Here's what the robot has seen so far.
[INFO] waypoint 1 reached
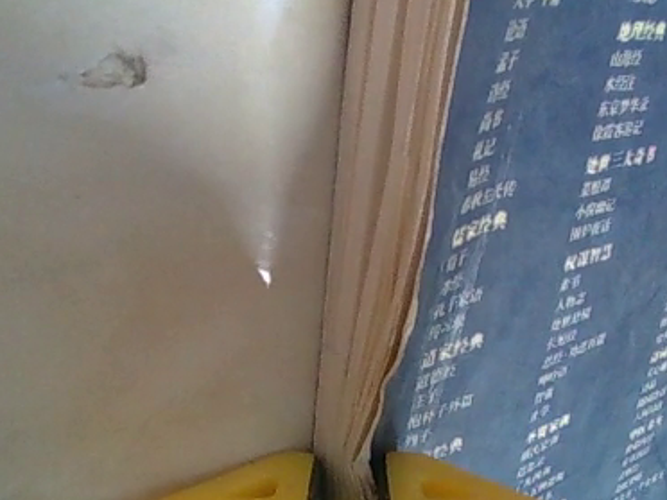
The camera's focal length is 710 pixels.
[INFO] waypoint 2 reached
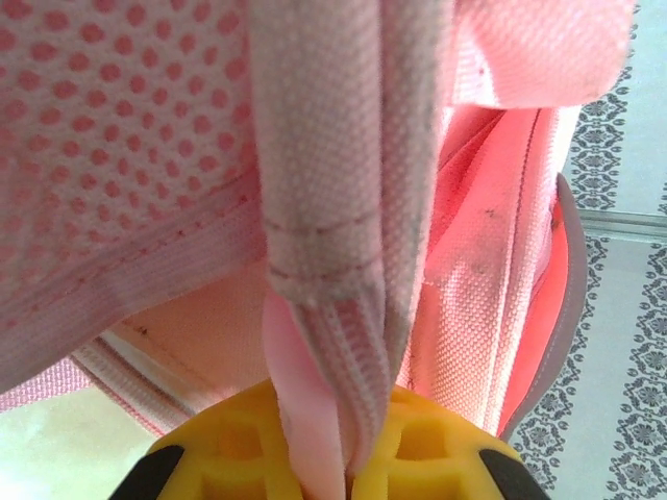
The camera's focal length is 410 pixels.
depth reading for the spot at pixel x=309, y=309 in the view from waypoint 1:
8 cm.
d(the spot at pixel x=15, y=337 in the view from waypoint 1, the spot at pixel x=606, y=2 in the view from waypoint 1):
8 cm.
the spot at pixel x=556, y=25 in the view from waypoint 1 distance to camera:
8 cm.
